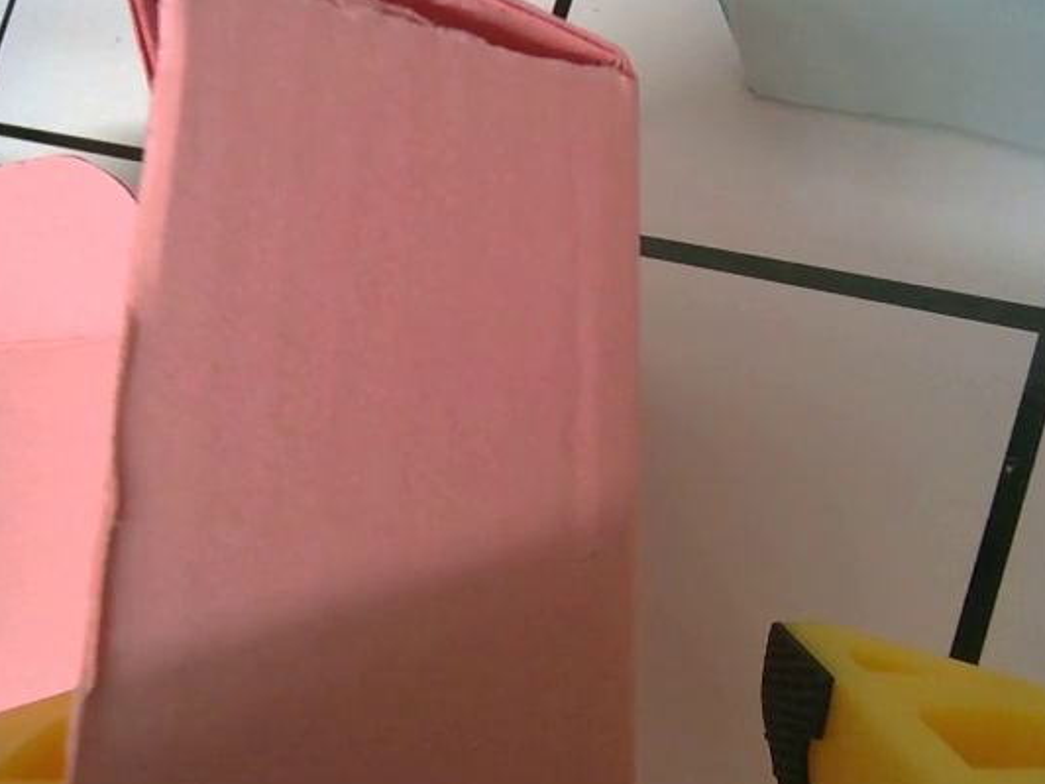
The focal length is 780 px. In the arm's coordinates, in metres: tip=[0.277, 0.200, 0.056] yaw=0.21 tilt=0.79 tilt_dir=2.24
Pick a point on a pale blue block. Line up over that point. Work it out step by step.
Pale blue block: at (985, 18)
Going straight down, the gripper lands at: (650, 633)
Error right in the image ~ 0.058 m
Error up in the image ~ 0.080 m
Image right, in the arm's axes = (cos(yaw), sin(yaw)) = (cos(0.21), sin(0.21)) = (0.978, 0.208)
Image up, in the arm's axes = (-sin(yaw), cos(yaw)) = (-0.208, 0.978)
Move = error right * image right + error up * image up = 0.058 * (0.978, 0.208) + 0.080 * (-0.208, 0.978) = (0.040, 0.090) m
New position = tip + move = (0.277, 0.200) + (0.040, 0.090) = (0.317, 0.290) m
Length of the move = sqrt(0.040**2 + 0.090**2) = 0.098 m
Lined up already (within 0.02 m)? 0.098 >= 0.02, so no
